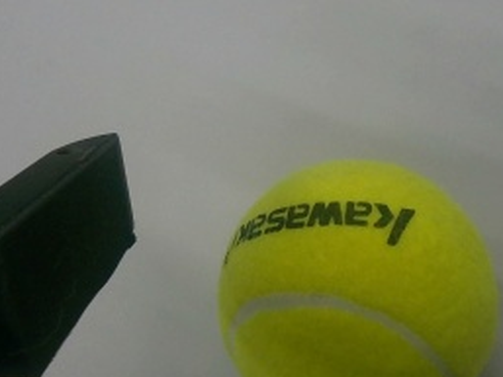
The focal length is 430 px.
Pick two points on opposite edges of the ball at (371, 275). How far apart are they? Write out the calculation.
Physical size ~ 6.2 cm
Edge pixels: (222, 275), (494, 275)
Size in pixels = 494 - 222 = 272 px
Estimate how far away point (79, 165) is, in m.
0.072
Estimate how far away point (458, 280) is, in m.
0.086
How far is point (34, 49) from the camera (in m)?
0.211
